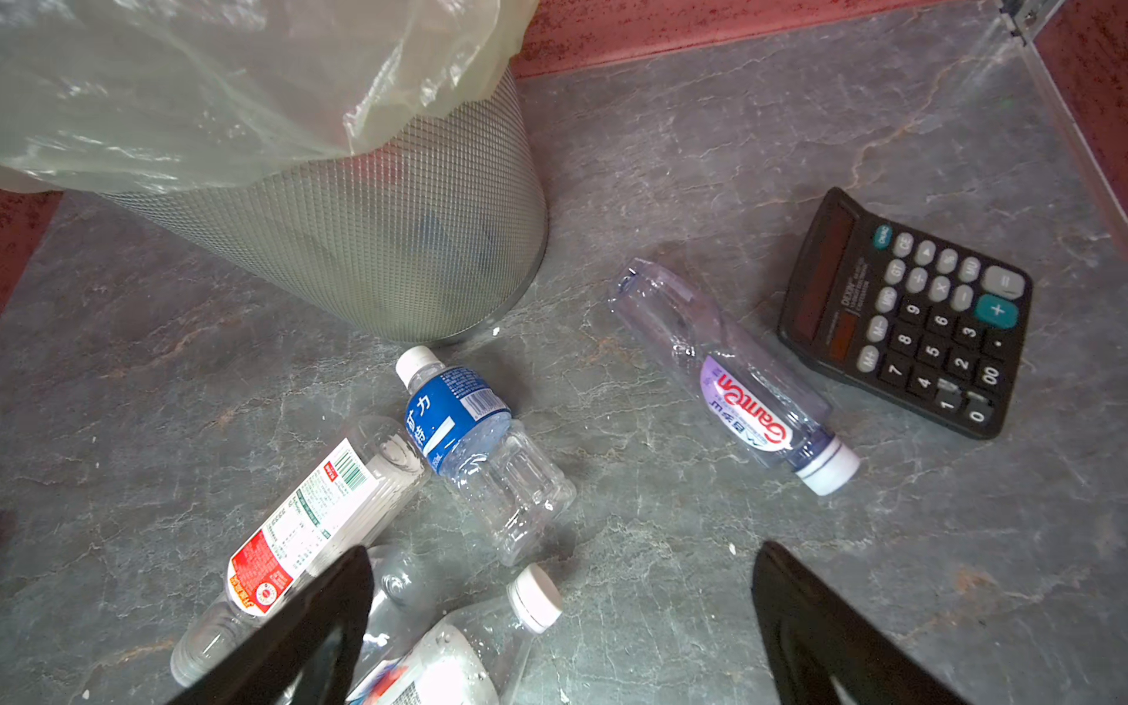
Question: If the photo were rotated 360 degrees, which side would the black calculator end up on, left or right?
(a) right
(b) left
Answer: (a)

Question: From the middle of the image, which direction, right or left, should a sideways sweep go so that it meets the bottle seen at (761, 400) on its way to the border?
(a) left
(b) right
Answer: (b)

